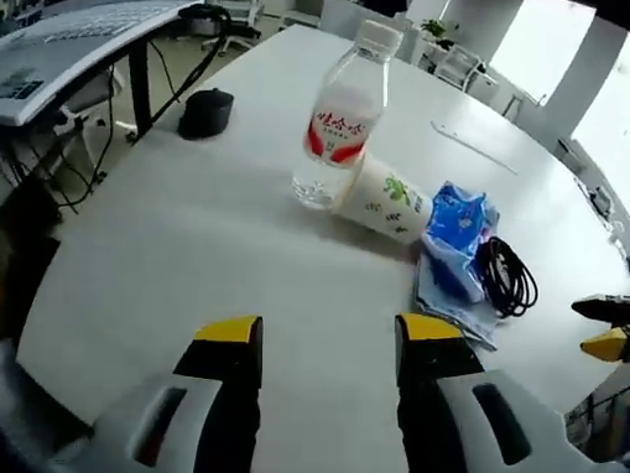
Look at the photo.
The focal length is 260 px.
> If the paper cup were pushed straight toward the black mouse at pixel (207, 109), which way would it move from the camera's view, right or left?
left
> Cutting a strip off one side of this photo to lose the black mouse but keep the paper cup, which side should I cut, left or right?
left
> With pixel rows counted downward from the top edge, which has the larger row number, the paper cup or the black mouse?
the paper cup
